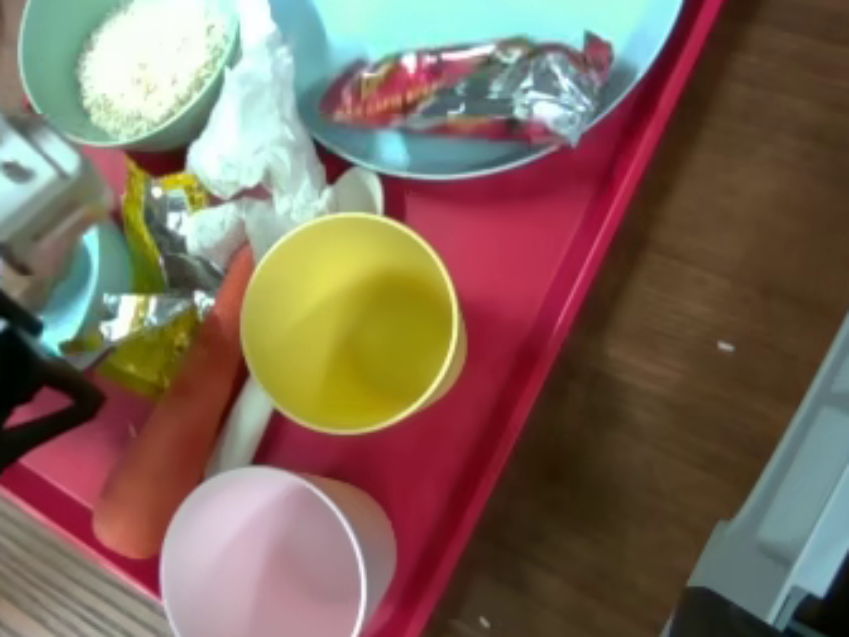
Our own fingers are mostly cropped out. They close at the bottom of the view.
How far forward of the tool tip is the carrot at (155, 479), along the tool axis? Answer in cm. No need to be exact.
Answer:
22cm
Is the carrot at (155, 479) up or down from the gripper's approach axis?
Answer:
down
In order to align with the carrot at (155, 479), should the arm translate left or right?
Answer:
left
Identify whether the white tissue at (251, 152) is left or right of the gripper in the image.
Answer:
left
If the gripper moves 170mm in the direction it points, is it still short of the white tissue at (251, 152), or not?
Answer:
yes
